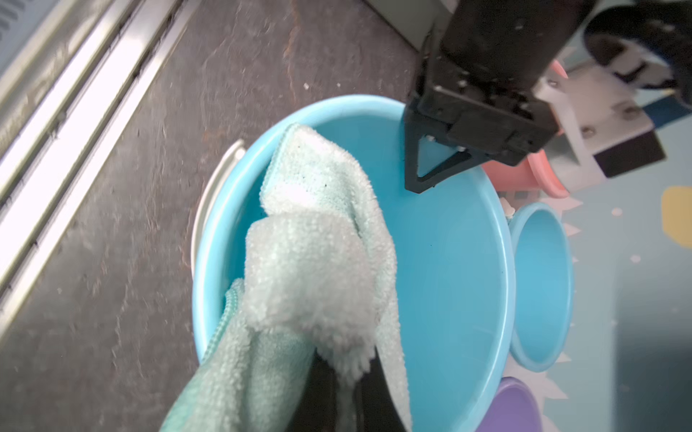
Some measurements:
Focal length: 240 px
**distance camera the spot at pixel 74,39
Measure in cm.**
24.6cm

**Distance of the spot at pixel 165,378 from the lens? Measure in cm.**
26.8cm

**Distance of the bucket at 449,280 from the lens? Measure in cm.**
22.0cm

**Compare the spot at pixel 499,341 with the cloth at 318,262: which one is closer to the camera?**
the cloth at 318,262

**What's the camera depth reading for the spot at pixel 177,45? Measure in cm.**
29.3cm

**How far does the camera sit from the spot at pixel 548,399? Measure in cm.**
47.6cm

